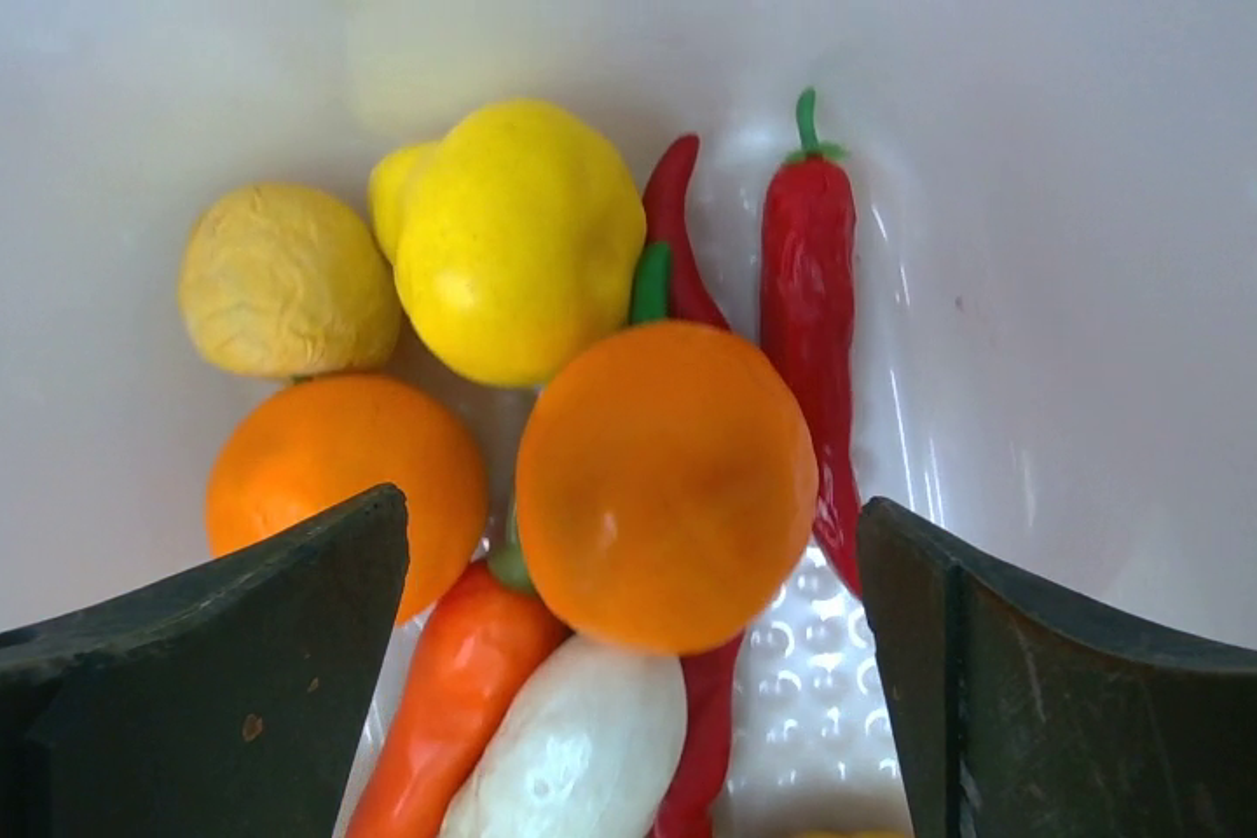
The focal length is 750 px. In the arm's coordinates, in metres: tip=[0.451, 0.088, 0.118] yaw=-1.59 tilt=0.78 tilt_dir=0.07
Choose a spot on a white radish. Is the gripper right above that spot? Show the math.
White radish: pixel (571, 776)
Where the gripper would land: (641, 486)
Error right in the picture ≈ -0.022 m
Error up in the picture ≈ -0.084 m
Picture right, in the arm's axes = (cos(yaw), sin(yaw)) = (cos(-1.59), sin(-1.59)) = (-0.019, -1.000)
Picture up, in the arm's axes = (-sin(yaw), cos(yaw)) = (1.000, -0.019)
Move = error right · picture right + error up · picture up = -0.022 · (-0.019, -1.000) + (-0.084) · (1.000, -0.019) = (-0.084, 0.024) m
Target = tip + move = (0.451, 0.088) + (-0.084, 0.024) = (0.367, 0.112) m
Length of the move = √((-0.084)² + 0.024²) = 0.087 m
Lined up (within 0.02 m)? 0.087 ≥ 0.02, so no
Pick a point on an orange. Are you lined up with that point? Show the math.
Orange: pixel (664, 453)
Where the gripper would land: (641, 486)
Error right in the picture ≈ 0.005 m
Error up in the picture ≈ 0.007 m
Picture right, in the arm's axes = (cos(yaw), sin(yaw)) = (cos(-1.59), sin(-1.59)) = (-0.019, -1.000)
Picture up, in the arm's axes = (-sin(yaw), cos(yaw)) = (1.000, -0.019)
Move = error right · picture right + error up · picture up = 0.005 · (-0.019, -1.000) + 0.007 · (1.000, -0.019) = (0.007, -0.005) m
Target = tip + move = (0.451, 0.088) + (0.007, -0.005) = (0.458, 0.083) m
Length of the move = √(0.007² + (-0.005)²) = 0.009 m
Lined up (within 0.02 m)? 0.009 < 0.02, so yes
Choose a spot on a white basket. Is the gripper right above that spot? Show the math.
White basket: pixel (1116, 418)
Where the gripper would land: (641, 486)
Error right in the picture ≈ 0.135 m
Error up in the picture ≈ 0.008 m
Picture right, in the arm's axes = (cos(yaw), sin(yaw)) = (cos(-1.59), sin(-1.59)) = (-0.019, -1.000)
Picture up, in the arm's axes = (-sin(yaw), cos(yaw)) = (1.000, -0.019)
Move = error right · picture right + error up · picture up = 0.135 · (-0.019, -1.000) + 0.008 · (1.000, -0.019) = (0.005, -0.135) m
Target = tip + move = (0.451, 0.088) + (0.005, -0.135) = (0.456, -0.047) m
Length of the move = √(0.005² + (-0.135)²) = 0.135 m
Lined up (within 0.02 m)? 0.135 ≥ 0.02, so no
